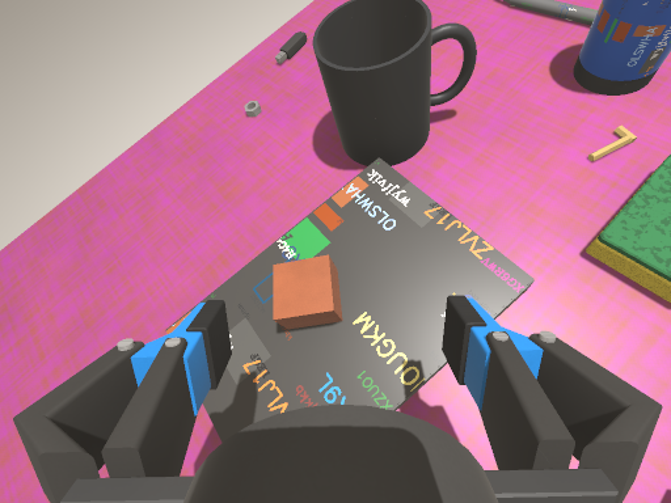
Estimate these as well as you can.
The nut @ 252,108 is at a depth of 0.397 meters.
As the crow flies, the spot at pixel 383,308 to the mug @ 392,89 is 0.156 meters.
The z-distance from the camera to the mug @ 392,89 is 0.248 meters.
Along the depth axis, the plug @ 291,46 lies beyond the hex key @ 616,144 by 0.140 meters.
Between the book @ 380,304 and the marker @ 557,9, the one more in the foreground is the book.
For the block @ 306,292 versus the spot at pixel 207,13, closer to the camera is the block @ 306,292.
